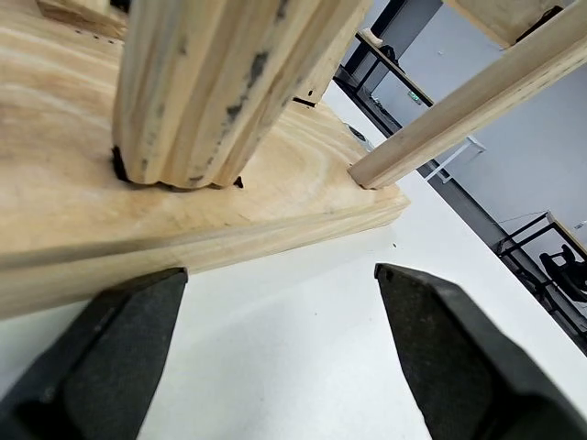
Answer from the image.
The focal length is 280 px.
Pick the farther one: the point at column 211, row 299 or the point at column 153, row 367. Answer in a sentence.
Seen from the camera, of the point at column 211, row 299 and the point at column 153, row 367 the further one is the point at column 211, row 299.
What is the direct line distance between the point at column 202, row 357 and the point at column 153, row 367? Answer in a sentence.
The point at column 202, row 357 and the point at column 153, row 367 are 2.5 centimetres apart.
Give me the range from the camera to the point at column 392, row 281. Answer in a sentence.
The camera is separated from the point at column 392, row 281 by 9.0 centimetres.
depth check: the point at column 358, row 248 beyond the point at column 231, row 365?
yep
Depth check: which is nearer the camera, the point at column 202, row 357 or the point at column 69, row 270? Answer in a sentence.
Of the point at column 202, row 357 and the point at column 69, row 270, nearest the camera position is the point at column 69, row 270.
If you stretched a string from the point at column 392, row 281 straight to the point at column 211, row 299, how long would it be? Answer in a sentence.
Going straight from the point at column 392, row 281 to the point at column 211, row 299 covers 7.0 centimetres.
